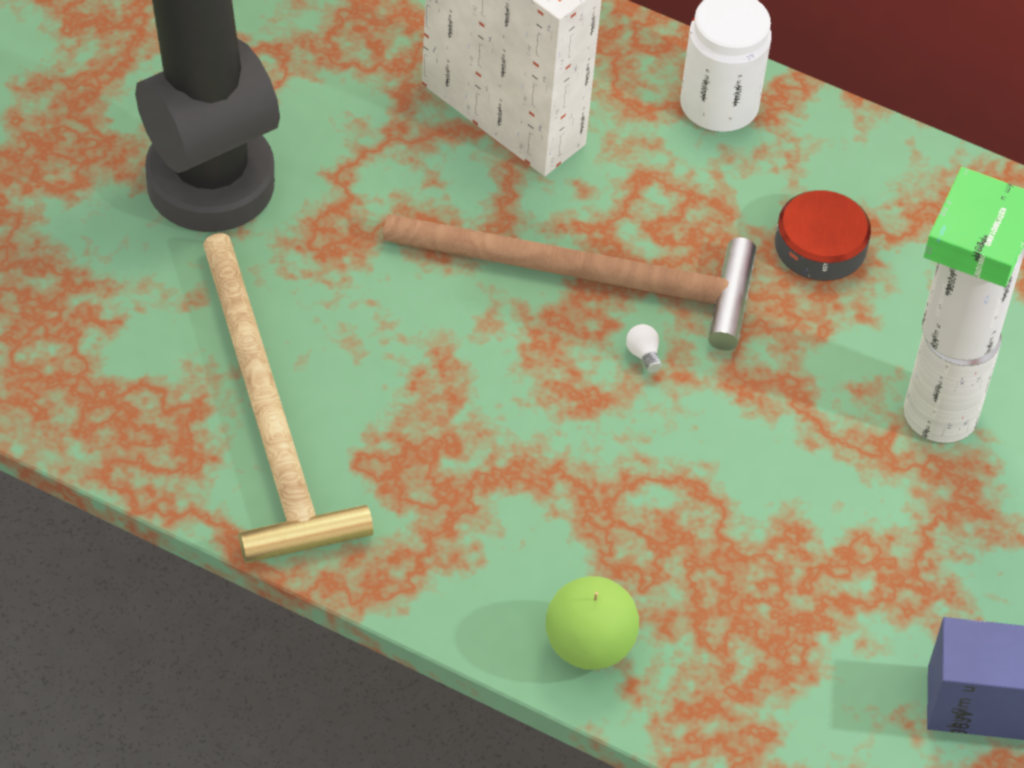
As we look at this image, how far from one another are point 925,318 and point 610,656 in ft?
1.30

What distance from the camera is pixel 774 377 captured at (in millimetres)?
2745

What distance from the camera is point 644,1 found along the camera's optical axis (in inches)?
127.00

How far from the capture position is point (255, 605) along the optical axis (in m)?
3.58

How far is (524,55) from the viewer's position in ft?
9.09

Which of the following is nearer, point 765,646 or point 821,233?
point 765,646

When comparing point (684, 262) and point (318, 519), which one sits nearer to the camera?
point (318, 519)

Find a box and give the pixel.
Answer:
(979,228)

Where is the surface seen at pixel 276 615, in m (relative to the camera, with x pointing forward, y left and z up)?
(3.575, 0.272, -0.267)

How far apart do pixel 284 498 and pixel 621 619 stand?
0.32 m

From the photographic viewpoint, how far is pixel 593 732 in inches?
99.26

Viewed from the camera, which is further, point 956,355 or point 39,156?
point 39,156

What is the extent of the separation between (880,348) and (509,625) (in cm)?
44.9

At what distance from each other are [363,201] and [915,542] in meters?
0.60

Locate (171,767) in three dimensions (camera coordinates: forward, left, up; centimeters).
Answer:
(345.0, 38.0, -42.8)

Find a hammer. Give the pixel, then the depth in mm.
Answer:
(599, 268), 2778 mm

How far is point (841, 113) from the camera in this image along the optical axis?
2934 mm

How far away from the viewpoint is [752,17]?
9.308ft

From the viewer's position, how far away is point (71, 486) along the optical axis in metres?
2.64
